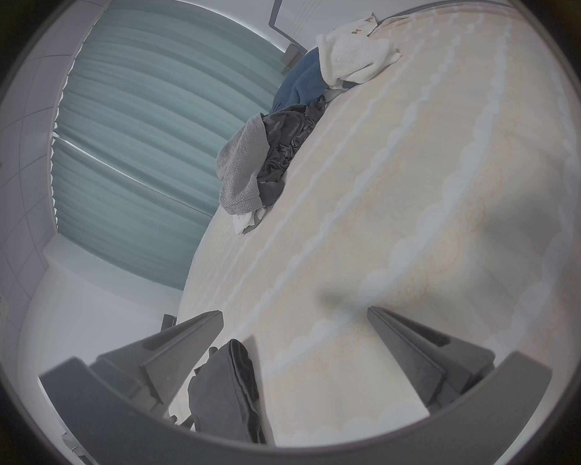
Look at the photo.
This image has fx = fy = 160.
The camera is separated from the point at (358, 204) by 13.4 cm.
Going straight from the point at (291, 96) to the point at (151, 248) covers 236.2 cm.
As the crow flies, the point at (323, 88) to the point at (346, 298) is 37.0 cm.
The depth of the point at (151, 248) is 168.7 cm.
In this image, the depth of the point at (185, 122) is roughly 105.2 cm.
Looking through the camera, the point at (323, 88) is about 25.2 cm away.
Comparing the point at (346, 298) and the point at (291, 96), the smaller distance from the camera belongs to the point at (346, 298).
